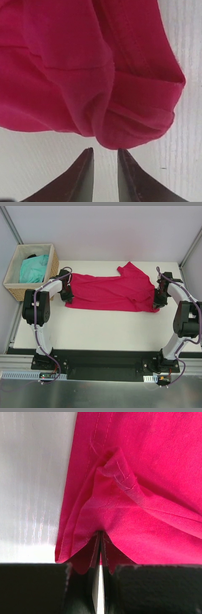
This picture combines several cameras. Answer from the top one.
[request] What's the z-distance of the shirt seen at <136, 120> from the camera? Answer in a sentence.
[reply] Measured from the camera, the shirt seen at <136, 120> is 15.0 cm away.
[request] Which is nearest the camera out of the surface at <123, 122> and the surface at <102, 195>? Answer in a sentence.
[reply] Between the surface at <123, 122> and the surface at <102, 195>, the one closer to the camera is the surface at <123, 122>.
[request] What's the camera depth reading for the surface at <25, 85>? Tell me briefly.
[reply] The depth of the surface at <25, 85> is 16.3 cm.
